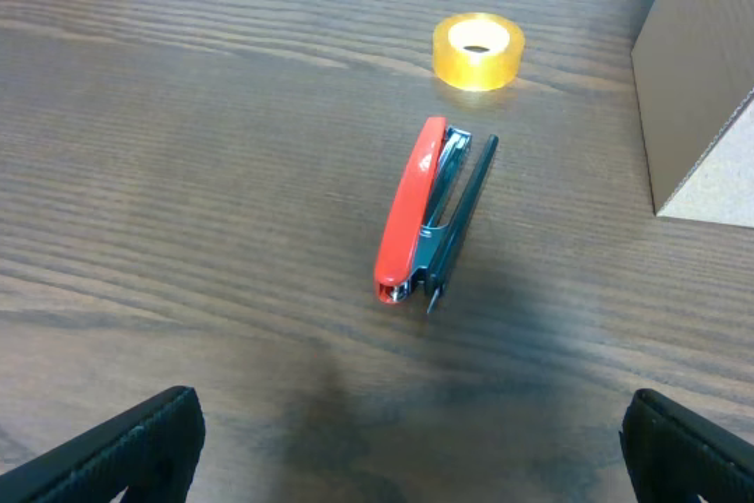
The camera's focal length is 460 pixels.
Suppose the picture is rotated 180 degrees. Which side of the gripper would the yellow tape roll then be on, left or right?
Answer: left
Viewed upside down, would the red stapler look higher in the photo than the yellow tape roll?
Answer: yes
